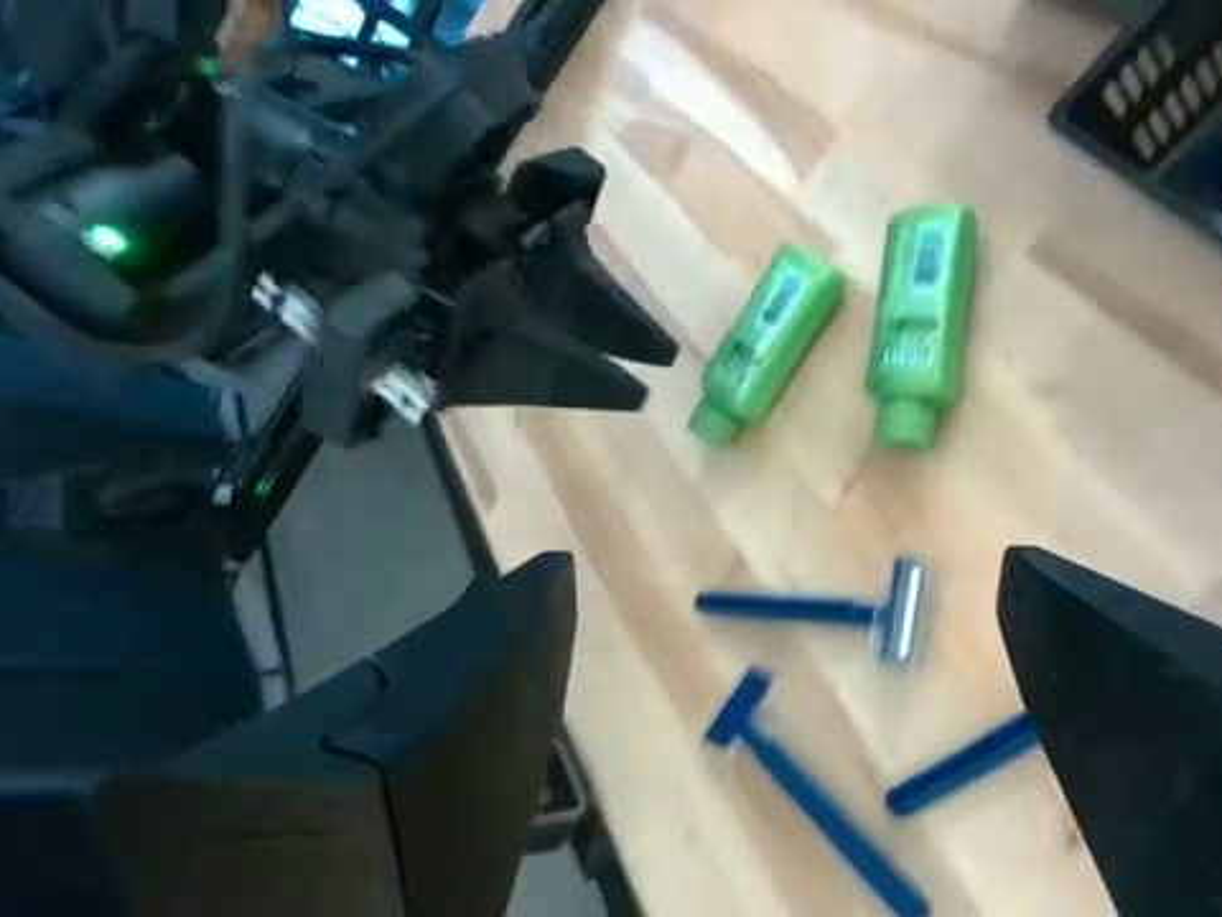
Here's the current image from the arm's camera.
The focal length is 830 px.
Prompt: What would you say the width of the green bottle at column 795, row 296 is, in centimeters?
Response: About 3.4 centimeters.

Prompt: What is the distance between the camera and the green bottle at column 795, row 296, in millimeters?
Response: About 369 millimeters.

